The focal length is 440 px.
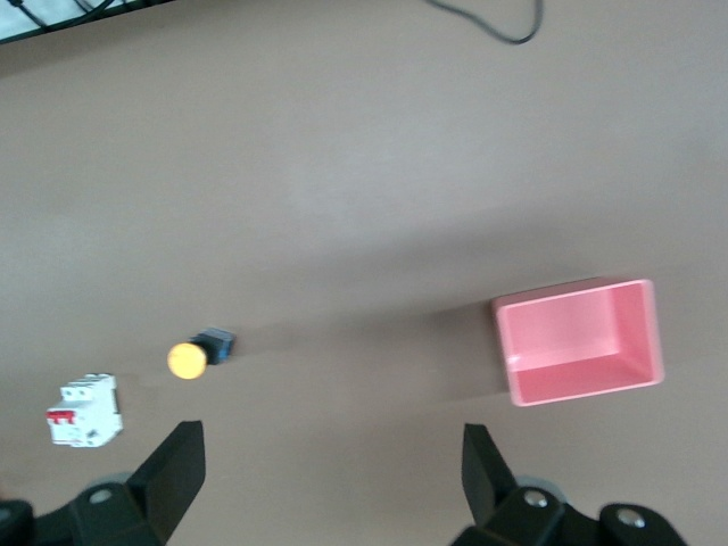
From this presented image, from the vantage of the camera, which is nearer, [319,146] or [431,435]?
[319,146]

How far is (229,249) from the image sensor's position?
0.522 meters

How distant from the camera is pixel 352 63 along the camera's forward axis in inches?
18.88

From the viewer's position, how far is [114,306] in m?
0.545

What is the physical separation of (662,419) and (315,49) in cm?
57.9

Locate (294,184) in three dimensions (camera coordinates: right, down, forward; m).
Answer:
(-0.083, -0.103, 0.504)

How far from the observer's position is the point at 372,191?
498 mm

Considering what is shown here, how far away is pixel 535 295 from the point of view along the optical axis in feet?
1.513

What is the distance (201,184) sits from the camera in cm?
51.3

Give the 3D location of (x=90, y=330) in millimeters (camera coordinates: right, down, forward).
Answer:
(-350, 70, 552)

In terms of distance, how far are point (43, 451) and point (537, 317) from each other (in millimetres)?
660

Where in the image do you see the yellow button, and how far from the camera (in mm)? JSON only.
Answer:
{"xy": [188, 361], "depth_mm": 461}

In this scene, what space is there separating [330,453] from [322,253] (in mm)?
252

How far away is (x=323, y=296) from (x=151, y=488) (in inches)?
16.09

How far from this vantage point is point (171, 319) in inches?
21.29

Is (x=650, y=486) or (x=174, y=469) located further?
(x=650, y=486)

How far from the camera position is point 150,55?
49.6 centimetres

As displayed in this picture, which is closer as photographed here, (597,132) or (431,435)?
(597,132)
